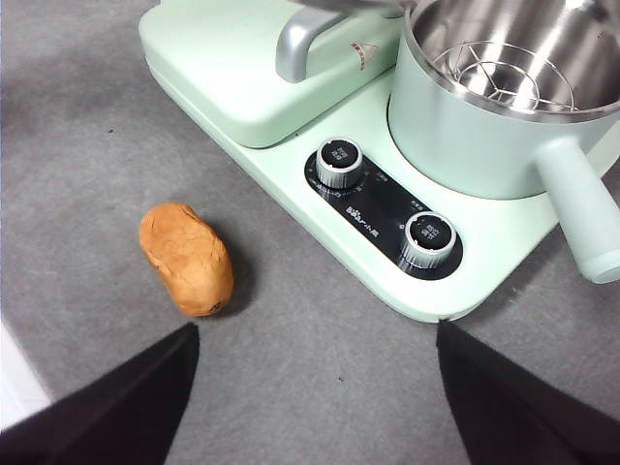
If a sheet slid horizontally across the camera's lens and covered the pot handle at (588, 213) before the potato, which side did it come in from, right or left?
Right
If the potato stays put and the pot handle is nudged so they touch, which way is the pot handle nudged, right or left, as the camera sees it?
Left
